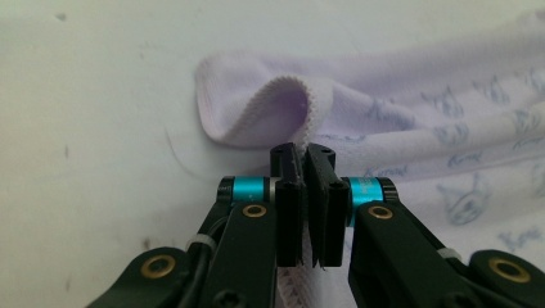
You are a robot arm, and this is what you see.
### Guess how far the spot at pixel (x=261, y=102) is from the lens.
128 millimetres.

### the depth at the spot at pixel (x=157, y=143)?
134 millimetres.

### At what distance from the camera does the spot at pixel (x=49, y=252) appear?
101 millimetres.

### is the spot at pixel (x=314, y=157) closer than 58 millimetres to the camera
Nope.

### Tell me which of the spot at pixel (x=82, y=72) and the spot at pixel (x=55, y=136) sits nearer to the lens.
The spot at pixel (x=55, y=136).

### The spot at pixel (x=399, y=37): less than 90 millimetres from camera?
Nope.

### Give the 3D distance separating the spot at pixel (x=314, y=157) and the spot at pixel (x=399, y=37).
191 millimetres.

